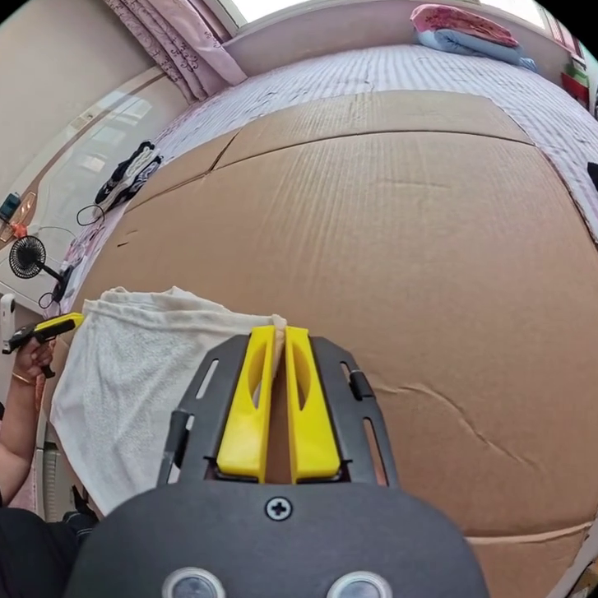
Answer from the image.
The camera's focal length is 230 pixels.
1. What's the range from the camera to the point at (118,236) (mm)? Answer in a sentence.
From where the picture was taken, the point at (118,236) is about 802mm away.
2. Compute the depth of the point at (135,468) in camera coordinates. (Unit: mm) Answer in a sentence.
The distance between the lens and the point at (135,468) is 245mm.
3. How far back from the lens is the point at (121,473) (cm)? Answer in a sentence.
From the viewpoint of this photo, the point at (121,473) is 25.1cm away.
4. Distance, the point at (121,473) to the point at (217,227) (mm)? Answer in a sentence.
In the real scene, the point at (121,473) and the point at (217,227) are separated by 519mm, point to point.
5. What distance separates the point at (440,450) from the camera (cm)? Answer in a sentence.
The point at (440,450) is at a depth of 16.7cm.
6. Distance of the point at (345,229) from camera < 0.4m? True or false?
true
